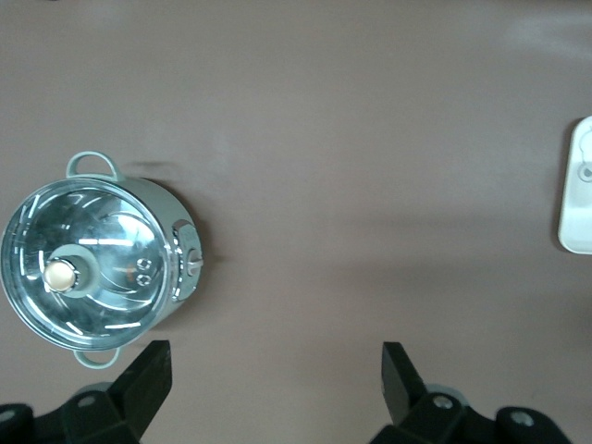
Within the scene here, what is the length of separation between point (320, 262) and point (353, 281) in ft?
0.22

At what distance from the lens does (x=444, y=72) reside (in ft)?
1.88

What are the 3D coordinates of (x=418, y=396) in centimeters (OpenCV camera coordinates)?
(3.8, 5.4, 11.3)

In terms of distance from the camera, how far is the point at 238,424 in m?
0.65

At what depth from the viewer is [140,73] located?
0.59m

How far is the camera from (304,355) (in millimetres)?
629

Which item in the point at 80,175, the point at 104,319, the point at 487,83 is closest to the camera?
the point at 80,175

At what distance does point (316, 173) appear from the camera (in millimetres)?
596

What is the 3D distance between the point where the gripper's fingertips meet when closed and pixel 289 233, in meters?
0.45

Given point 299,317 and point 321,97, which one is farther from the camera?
point 299,317

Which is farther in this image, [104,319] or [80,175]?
[104,319]

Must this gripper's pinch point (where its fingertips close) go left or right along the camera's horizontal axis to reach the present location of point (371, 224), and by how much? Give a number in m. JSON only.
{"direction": "right", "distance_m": 0.132}

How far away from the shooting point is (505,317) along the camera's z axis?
0.61 meters

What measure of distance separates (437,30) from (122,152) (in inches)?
21.79

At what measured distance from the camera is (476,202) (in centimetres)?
59.1

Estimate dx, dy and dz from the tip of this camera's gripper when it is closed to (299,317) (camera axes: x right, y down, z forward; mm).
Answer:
(11, 97, 458)

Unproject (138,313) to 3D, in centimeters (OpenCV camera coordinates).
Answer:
(-23.7, 12.9, 52.6)

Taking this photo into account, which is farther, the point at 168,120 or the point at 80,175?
the point at 168,120

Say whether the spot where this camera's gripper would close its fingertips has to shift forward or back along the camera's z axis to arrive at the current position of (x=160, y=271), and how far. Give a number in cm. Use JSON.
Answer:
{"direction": "forward", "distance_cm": 35.6}

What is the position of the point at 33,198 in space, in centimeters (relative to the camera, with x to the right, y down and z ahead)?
(-35.4, -3.7, 47.5)

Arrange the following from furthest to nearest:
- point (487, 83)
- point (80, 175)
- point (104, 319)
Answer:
point (487, 83)
point (104, 319)
point (80, 175)

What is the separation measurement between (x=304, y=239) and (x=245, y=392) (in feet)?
0.98

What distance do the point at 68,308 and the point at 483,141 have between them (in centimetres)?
68.9

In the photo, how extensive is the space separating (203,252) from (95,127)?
0.28 m

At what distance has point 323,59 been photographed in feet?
1.90

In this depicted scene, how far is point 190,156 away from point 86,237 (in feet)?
0.67

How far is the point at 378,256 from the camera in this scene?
1.989 ft
